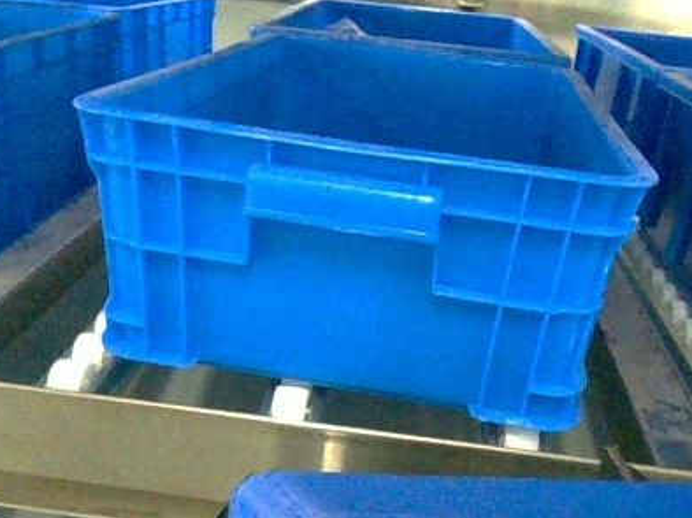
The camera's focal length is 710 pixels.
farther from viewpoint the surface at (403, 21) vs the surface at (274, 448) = surface at (403, 21)
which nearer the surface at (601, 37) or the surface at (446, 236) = surface at (446, 236)
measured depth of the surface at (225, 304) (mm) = 440
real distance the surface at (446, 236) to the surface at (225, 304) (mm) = 144
